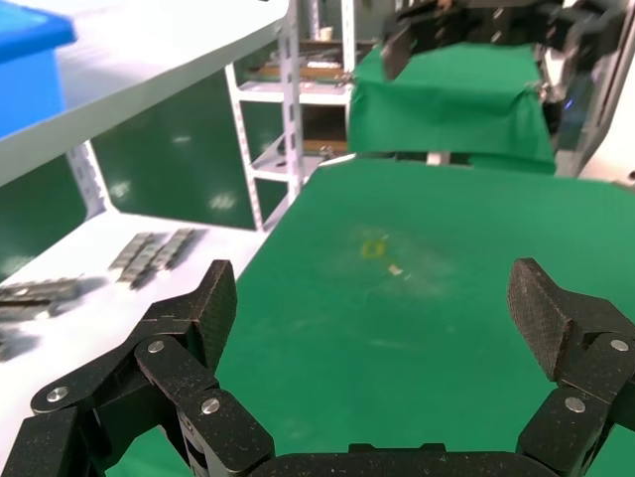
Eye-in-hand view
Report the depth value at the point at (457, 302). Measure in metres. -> 0.56 metres
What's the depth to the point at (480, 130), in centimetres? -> 150 centimetres
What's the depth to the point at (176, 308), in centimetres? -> 13 centimetres
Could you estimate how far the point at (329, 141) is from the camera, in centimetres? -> 208 centimetres
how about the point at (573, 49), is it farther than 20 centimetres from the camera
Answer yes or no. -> Yes
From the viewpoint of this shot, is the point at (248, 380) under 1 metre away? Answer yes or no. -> Yes
